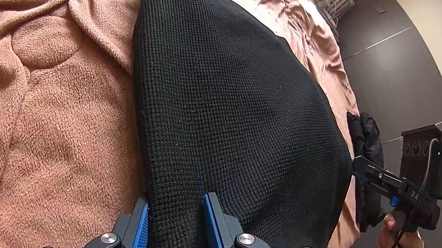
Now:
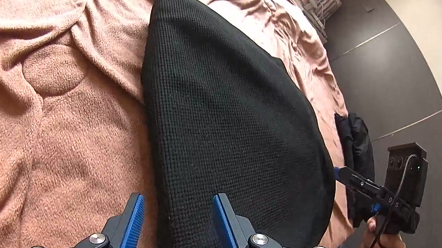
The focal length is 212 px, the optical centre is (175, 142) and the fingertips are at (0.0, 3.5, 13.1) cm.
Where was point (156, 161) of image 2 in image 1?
[143, 146]
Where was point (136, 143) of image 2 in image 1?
[132, 125]
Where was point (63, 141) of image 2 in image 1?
[47, 118]
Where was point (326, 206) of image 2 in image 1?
[335, 205]
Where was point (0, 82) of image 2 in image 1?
out of view
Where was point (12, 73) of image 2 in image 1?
out of view
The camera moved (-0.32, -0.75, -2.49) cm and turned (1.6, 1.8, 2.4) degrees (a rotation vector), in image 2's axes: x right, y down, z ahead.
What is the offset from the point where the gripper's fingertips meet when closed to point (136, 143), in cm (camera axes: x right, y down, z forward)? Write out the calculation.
Same point in image 1: (132, 125)
Lens distortion: small
Without the rotation = (132, 125) rotated by (-1.6, -1.8, -2.4) degrees = (125, 133)
Parallax in x = 125 − 136 = -11 px
Pixels from centre = 125 − 175 = -50 px
Depth = (focal length × move right − pixels from centre × move ahead) ÷ parallax = (212 × (-0.32) − (-50) × (-2.49)) ÷ (-11) = (-67.84 − 124.5) ÷ (-11) = -192.34 ÷ (-11) = 17.5 cm
Right of the camera = (x − centre x) × depth ÷ focal length = (136 − 175) × 17.5 ÷ 212 = -3.2 cm
Down from the camera = (y − centre y) × depth ÷ focal length = (143 − 142) × 17.5 ÷ 212 = 0.1 cm
From the fingertips = (right, down, depth) − fingertips = (-3.2, 0.1, 17.5) − (0.0, 3.5, 13.1) = (-3.2, -3.4, 4.4) cm
Between the fingers? no
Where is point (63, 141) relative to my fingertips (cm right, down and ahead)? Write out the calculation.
Same point in image 1: (47, 118)
Lens distortion: too large to triangulate
Depth ≈ 13.6 cm
Right of the camera ≈ -8.0 cm
Down from the camera ≈ -0.1 cm
From the fingertips = (right, down, depth) − fingertips = (-8.0, -0.1, 13.6) − (0.0, 3.5, 13.1) = (-8.0, -3.6, 0.5) cm
Between the fingers? no
